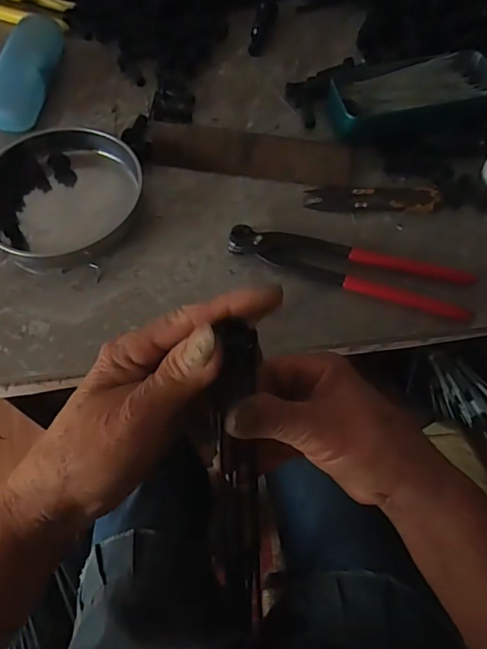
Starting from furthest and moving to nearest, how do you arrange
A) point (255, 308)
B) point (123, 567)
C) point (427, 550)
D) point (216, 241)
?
point (123, 567) → point (216, 241) → point (427, 550) → point (255, 308)

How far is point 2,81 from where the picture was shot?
19.25 inches

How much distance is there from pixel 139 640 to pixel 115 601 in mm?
44

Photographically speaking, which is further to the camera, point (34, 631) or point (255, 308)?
point (34, 631)

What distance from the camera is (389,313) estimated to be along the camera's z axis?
0.388 metres

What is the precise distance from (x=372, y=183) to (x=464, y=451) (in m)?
0.884

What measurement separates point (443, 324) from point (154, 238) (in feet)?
0.824

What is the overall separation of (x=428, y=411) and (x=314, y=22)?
905 mm

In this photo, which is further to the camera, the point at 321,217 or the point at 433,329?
the point at 321,217

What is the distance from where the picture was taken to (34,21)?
537mm

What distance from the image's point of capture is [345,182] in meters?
0.453

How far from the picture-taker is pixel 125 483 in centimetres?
24.2

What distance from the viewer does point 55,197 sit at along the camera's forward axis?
476 millimetres

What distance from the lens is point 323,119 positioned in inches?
19.70

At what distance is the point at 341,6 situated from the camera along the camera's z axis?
591mm

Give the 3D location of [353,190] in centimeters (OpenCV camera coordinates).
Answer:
(10.0, -12.2, 45.2)

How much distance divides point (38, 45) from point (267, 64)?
241 millimetres

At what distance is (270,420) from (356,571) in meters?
0.294

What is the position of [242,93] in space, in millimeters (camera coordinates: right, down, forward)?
(-1, -242, 519)

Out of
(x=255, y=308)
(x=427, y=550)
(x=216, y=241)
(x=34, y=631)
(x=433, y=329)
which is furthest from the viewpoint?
(x=34, y=631)

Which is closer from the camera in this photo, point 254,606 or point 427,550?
point 427,550

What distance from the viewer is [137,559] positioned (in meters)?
0.485

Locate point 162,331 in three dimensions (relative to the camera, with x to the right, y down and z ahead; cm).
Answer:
(-4.0, 0.3, 24.2)
